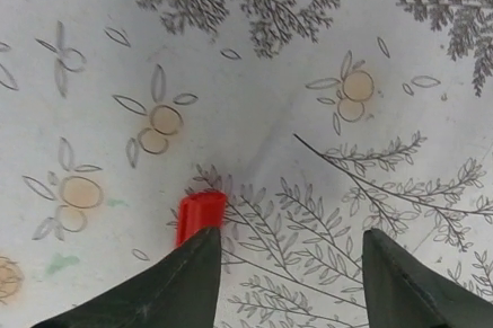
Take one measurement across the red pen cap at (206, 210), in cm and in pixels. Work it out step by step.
Actual size ~ 1.8 cm
Endpoints: (178, 223), (226, 201)
Size in pixels = sqrt((226 - 178)**2 + (223 - 201)**2) = 53 px
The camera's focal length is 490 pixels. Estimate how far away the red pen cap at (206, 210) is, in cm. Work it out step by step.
Distance from the camera = focal length * actual size / size in pixels = 490 * 1.8 / 53 = 16.6 cm
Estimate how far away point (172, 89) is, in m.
0.149
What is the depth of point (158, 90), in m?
0.148
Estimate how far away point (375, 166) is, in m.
0.164
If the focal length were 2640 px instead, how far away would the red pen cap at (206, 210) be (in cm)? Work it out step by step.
Distance from the camera = focal length * actual size / size in pixels = 2640 * 1.8 / 53 = 89.7 cm
